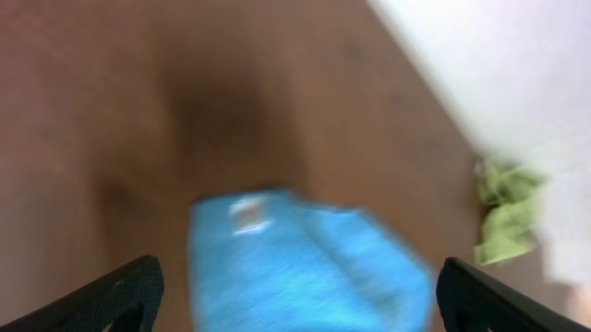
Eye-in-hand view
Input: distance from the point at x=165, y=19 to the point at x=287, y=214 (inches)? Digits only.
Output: 6.7
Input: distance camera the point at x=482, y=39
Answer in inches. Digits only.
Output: 15.5
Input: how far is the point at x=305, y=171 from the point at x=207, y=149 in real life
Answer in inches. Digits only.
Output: 3.8
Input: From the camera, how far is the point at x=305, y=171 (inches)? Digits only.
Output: 10.9
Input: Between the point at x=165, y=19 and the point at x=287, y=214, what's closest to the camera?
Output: point at x=165, y=19
